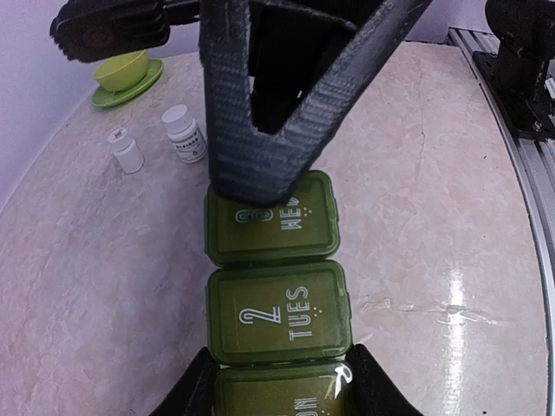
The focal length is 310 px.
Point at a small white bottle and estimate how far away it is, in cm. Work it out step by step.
Location: (186, 136)
Edge pixels: (171, 141), (198, 127)
Apparent size = sqrt((198 - 171)^2 + (141 - 127)^2) = 30 px
Physical size: about 3.1 cm
Depth = focal length * physical size / apparent size = 310 * 3.1 / 30 = 32.0 cm
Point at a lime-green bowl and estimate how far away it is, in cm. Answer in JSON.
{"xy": [122, 71], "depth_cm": 43.4}
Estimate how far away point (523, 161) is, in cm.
24.1
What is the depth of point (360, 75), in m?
0.063
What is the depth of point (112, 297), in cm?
24.0
